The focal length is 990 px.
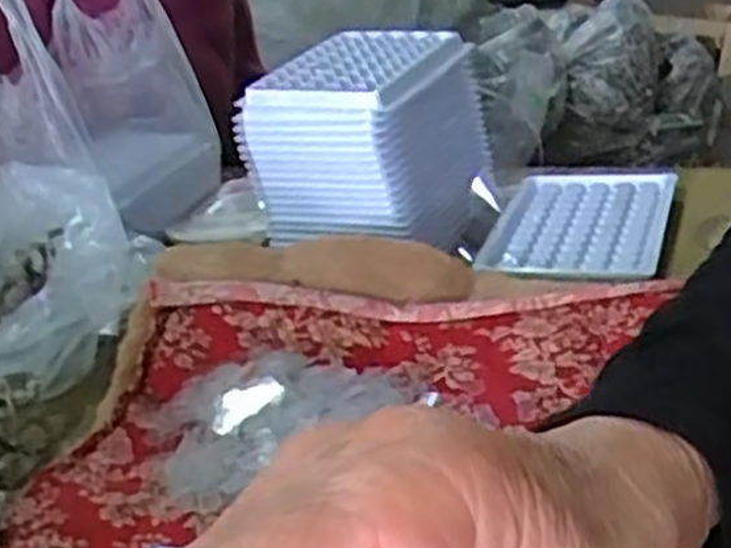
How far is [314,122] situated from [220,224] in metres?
0.147

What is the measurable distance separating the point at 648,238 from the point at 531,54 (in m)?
1.207

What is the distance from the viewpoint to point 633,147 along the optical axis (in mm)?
1720

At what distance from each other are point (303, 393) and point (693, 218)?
267 mm

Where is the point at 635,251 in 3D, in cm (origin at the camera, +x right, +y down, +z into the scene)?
(14.9, -1.2, 53.8)

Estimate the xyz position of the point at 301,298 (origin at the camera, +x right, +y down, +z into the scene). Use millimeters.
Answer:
(-31, 12, 484)

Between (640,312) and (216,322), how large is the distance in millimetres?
202

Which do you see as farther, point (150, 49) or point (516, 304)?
point (150, 49)

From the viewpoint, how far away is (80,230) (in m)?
0.509

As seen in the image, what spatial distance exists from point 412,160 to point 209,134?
23.1cm

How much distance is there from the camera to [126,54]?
68.4 centimetres

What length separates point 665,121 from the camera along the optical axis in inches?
67.85

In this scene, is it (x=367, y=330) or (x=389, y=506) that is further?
(x=367, y=330)

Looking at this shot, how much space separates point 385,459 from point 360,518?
0.011 m

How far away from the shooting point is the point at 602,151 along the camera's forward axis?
5.636 ft

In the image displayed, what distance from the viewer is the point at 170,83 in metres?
0.714

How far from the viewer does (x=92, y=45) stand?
27.83 inches

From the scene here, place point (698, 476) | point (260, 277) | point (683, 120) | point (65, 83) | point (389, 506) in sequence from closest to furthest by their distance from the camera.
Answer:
point (389, 506), point (698, 476), point (260, 277), point (65, 83), point (683, 120)

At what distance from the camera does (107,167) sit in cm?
66.0

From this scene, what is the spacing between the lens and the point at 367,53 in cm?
58.6

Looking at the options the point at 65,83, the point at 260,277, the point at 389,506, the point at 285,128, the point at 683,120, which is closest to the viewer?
the point at 389,506

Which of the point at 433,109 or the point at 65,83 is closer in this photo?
the point at 433,109

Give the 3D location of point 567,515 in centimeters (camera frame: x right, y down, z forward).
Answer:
(3.3, 4.0, 16.1)
